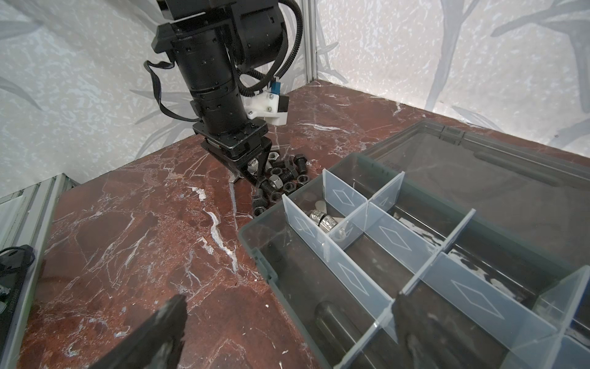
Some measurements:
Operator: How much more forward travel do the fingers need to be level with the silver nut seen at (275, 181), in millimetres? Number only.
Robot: 225
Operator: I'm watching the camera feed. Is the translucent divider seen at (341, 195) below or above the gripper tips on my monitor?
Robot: above
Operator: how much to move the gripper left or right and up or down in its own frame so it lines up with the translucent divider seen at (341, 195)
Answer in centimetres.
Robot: right: 7.1 / down: 4.1
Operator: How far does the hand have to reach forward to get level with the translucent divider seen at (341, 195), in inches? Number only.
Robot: 6.6
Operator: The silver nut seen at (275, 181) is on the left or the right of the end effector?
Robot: left
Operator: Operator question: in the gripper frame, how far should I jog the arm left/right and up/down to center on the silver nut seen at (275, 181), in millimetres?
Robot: left: 15 / down: 50
